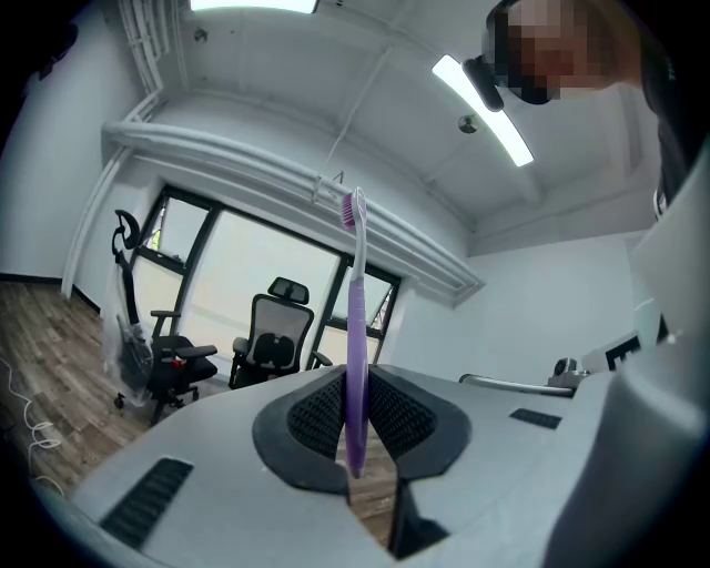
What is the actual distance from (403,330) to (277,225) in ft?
6.82

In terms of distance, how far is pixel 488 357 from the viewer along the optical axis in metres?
1.79

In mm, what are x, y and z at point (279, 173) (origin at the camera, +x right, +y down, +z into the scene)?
(-690, -979, 1264)

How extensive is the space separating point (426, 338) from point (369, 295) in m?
1.08

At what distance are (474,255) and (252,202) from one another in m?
3.34

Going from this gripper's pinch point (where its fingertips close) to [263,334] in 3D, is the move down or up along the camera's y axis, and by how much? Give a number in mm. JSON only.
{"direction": "down", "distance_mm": 341}

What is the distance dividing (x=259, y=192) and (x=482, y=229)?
136.55 inches

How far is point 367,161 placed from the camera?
190.6 centimetres

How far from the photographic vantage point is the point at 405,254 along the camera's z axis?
219.7cm

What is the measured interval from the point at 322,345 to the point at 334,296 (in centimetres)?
64.8

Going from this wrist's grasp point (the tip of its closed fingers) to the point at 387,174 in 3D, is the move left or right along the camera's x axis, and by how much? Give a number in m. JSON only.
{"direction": "right", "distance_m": 0.418}

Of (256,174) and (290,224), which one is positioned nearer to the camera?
(256,174)

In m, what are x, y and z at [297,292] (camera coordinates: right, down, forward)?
(-0.510, 0.082, 1.416)

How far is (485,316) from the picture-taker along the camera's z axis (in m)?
2.06

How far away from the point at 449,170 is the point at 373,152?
44.65 inches

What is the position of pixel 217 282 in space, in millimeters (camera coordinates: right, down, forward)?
(-1576, -7, 1594)

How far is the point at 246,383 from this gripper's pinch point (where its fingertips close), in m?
1.25

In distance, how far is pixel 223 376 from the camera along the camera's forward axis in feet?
4.80

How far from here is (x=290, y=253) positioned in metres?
1.96

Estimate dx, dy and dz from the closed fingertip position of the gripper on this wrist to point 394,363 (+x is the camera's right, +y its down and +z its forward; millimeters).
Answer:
(501, 1024, 1975)

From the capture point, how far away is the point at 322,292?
2.10m

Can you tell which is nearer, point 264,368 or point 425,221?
point 264,368

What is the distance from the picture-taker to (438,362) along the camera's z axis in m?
2.42

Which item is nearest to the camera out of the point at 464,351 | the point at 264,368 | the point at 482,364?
the point at 264,368

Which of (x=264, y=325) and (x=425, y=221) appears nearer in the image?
(x=264, y=325)

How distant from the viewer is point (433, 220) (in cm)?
231.5

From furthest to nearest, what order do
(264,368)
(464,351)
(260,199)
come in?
1. (464,351)
2. (260,199)
3. (264,368)
